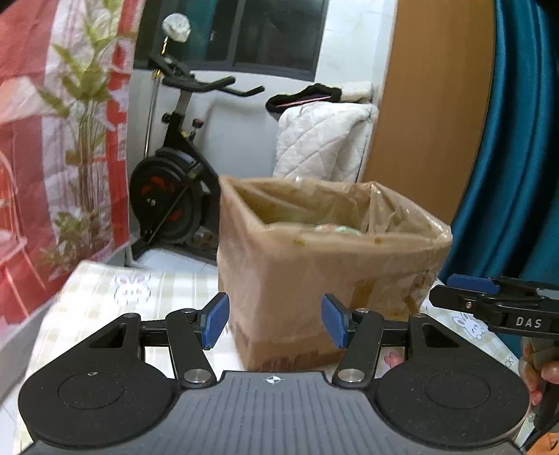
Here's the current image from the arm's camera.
> please estimate depth for pixel 187,63
That's 1289 millimetres.
> In this image, which is closer: pixel 289,78 or pixel 225,136?
Pixel 289,78, I think.
> please estimate depth for pixel 91,167
I'd estimate 740 millimetres.
> Quick one: depth of pixel 494,293?
The depth is 191 millimetres.
